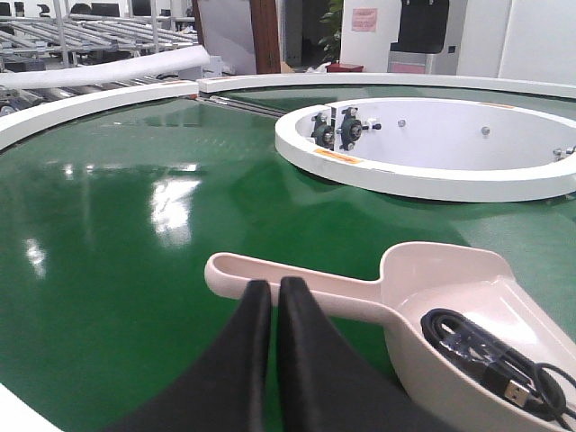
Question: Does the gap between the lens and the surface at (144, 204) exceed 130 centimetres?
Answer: nope

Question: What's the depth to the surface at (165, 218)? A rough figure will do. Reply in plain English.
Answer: Roughly 56 centimetres from the viewpoint.

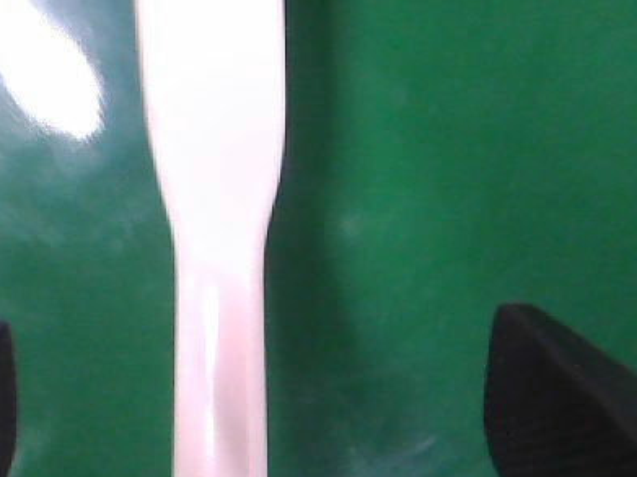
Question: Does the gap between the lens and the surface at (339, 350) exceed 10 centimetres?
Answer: yep

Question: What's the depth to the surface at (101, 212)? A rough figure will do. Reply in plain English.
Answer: Roughly 27 centimetres from the viewpoint.

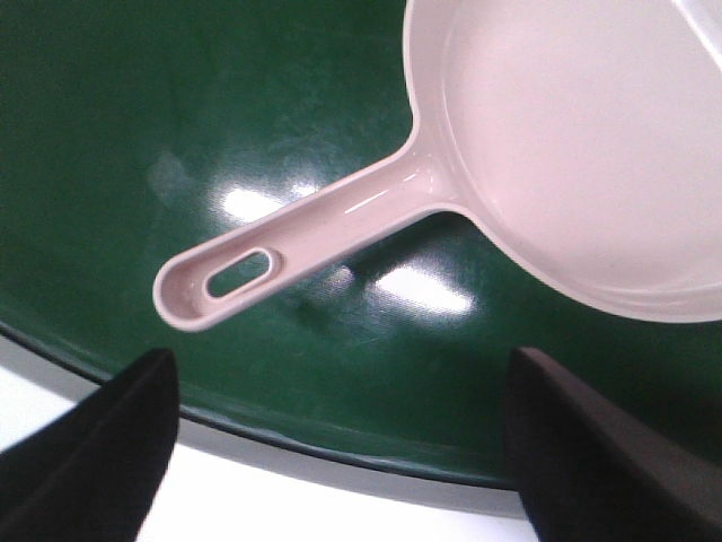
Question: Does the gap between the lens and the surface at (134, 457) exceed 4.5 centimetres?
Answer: yep

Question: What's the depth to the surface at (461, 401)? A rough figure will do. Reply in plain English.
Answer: Roughly 29 centimetres from the viewpoint.

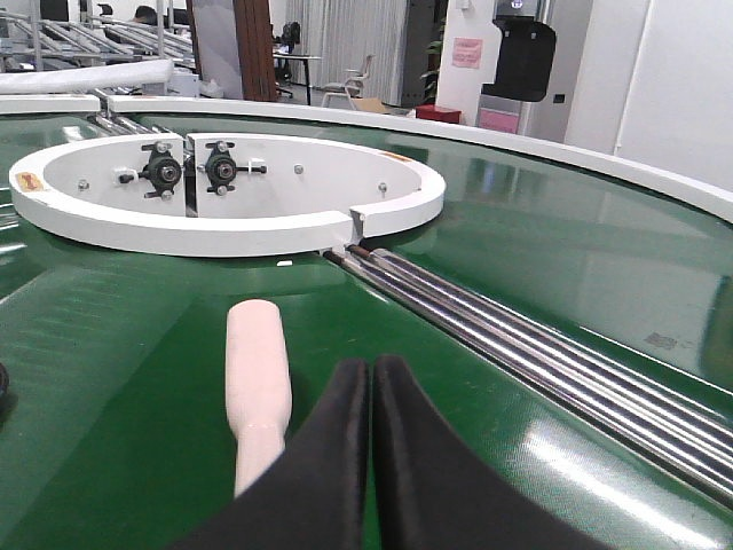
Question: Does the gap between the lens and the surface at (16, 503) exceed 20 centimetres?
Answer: yep

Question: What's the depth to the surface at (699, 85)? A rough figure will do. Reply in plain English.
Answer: Roughly 322 centimetres from the viewpoint.

